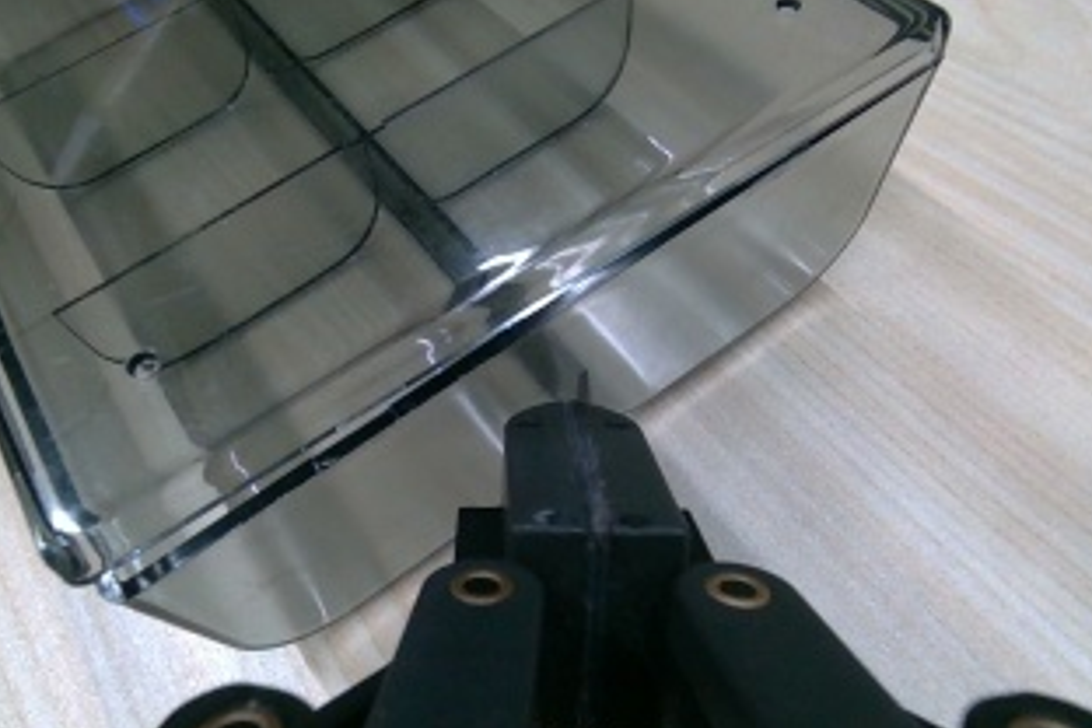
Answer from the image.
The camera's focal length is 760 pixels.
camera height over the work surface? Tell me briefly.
The lens's height over the work surface is 11.9 cm.
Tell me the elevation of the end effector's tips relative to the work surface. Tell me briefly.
The fingertips are 1.5 cm off the work surface.
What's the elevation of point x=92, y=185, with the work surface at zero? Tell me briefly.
Point x=92, y=185 is 0.0 cm above the work surface.
